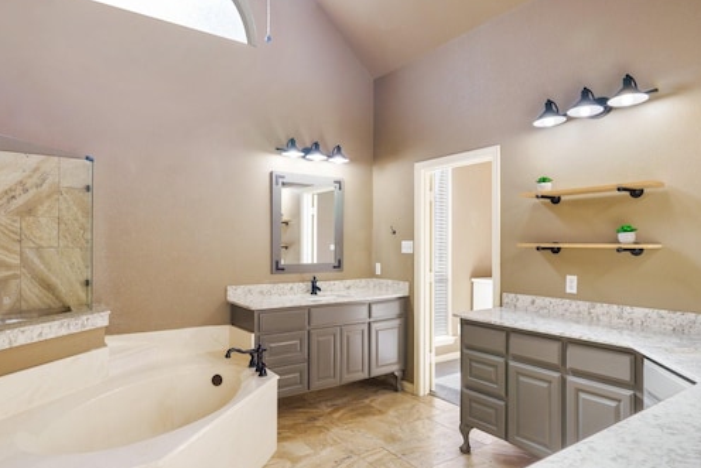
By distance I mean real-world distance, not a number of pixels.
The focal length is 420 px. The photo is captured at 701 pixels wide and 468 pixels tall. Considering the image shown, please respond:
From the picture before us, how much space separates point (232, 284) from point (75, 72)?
6.42 feet

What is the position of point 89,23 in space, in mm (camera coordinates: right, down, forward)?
(-1886, -1533, 3229)

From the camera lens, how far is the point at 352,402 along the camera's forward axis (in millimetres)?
3876

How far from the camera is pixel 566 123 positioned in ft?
9.48

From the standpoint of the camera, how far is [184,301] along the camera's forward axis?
3587 millimetres

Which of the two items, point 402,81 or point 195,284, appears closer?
point 195,284

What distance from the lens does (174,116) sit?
357cm

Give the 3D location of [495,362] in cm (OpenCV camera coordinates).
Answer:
(95, 84, 269)

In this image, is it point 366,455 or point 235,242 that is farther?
point 235,242

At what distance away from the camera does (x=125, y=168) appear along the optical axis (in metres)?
3.36

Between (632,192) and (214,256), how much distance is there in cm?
318

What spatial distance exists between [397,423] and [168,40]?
11.8 feet

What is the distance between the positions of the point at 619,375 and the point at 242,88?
141 inches

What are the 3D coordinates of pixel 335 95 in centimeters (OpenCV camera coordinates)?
(-14, -144, 443)

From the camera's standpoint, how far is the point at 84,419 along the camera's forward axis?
8.24 feet

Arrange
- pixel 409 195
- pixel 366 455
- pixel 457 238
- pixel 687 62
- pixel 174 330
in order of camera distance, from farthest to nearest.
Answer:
pixel 457 238
pixel 409 195
pixel 174 330
pixel 366 455
pixel 687 62

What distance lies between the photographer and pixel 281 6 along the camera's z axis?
13.4 ft

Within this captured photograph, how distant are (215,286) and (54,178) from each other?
1382 mm

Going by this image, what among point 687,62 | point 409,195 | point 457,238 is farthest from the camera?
point 457,238

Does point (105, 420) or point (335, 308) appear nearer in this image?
point (105, 420)

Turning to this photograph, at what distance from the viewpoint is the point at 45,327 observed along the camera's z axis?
2.54 meters

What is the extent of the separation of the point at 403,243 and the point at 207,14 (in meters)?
2.72

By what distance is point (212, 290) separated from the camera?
371cm
